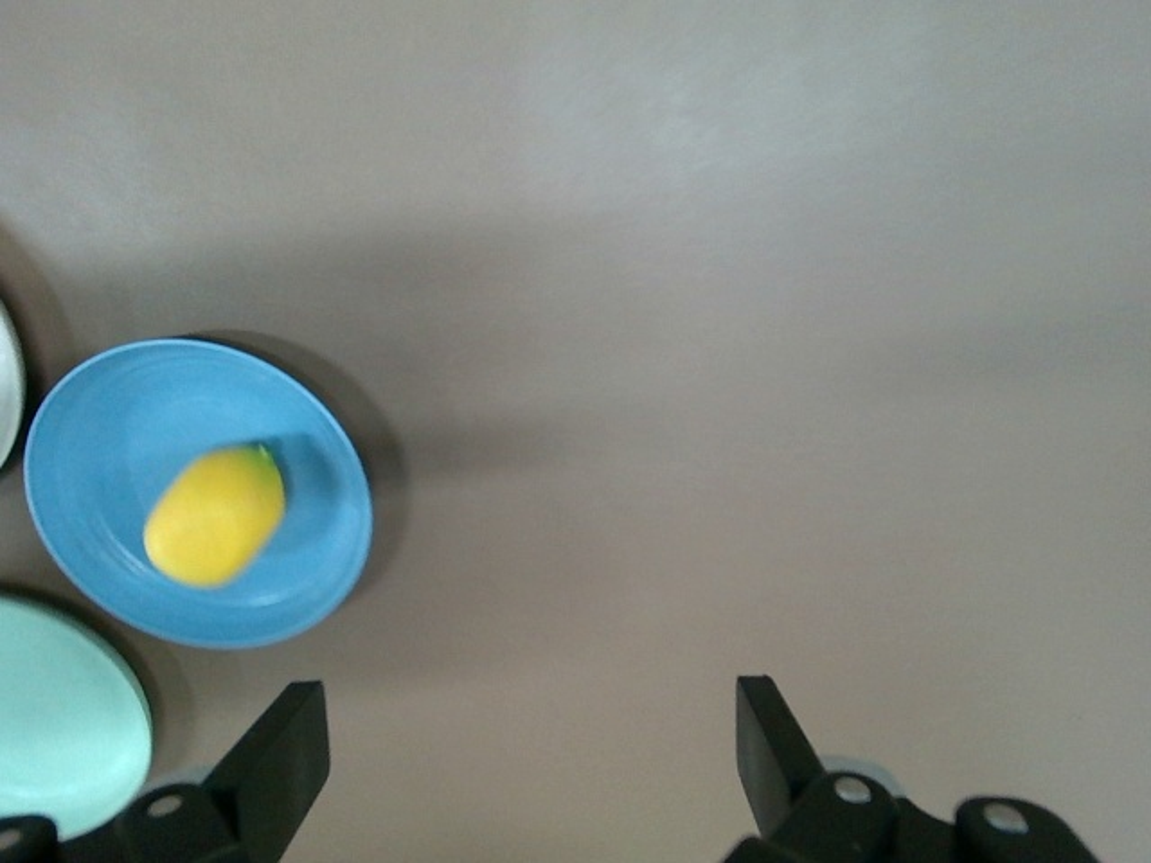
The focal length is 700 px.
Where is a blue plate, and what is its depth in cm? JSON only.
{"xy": [108, 414], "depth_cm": 40.9}
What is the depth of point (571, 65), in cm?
36.5
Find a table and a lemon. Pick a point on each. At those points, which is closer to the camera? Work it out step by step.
Table: at (754, 360), depth ~ 41.9 cm
Lemon: at (216, 516), depth ~ 38.1 cm
Comparison: 38.1 < 41.9
Closer to the camera: lemon
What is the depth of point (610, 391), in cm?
42.4
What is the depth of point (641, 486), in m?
0.445
